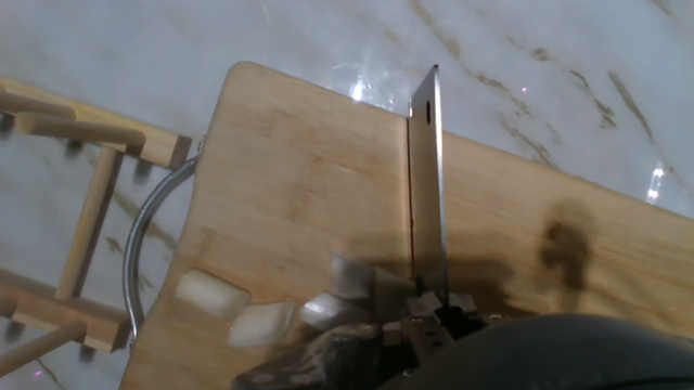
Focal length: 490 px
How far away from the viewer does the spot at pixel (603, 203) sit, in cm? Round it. Close to 28 cm.
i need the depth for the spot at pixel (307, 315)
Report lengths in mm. Approximately 284 mm.
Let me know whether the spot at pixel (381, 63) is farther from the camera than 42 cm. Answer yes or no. No.
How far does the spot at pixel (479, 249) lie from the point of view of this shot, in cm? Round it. The camera is 28 cm from the spot at pixel (479, 249).
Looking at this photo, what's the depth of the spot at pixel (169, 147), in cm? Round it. I'd estimate 28 cm.
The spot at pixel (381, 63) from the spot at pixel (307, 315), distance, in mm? Approximately 157 mm.
